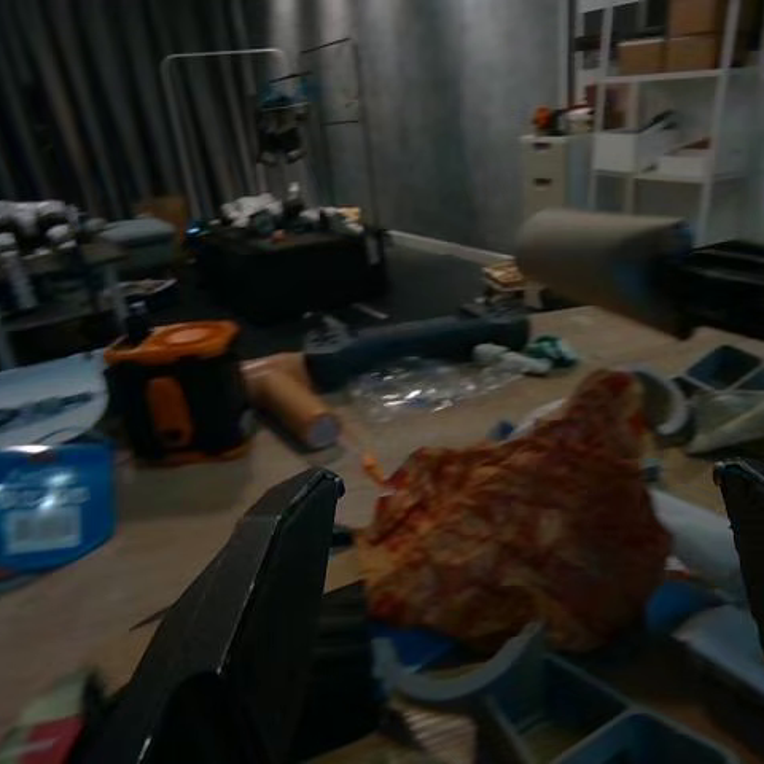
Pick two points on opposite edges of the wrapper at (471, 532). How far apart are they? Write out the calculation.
True size ~ 14.3 cm
Endpoints: (359, 555), (649, 498)
Apparent size = sqrt((649 - 359)**2 + (555 - 498)**2) = 296 px
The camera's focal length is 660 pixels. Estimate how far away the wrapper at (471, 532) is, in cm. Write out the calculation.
Depth = focal length * true size / apparent size = 660 * 14.3 / 296 = 31.9 cm
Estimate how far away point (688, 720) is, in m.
0.254
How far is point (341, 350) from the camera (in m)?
0.553
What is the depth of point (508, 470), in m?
0.299
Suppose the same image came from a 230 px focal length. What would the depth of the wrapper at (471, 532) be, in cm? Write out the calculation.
Depth = focal length * true size / apparent size = 230 * 14.3 / 296 = 11.1 cm
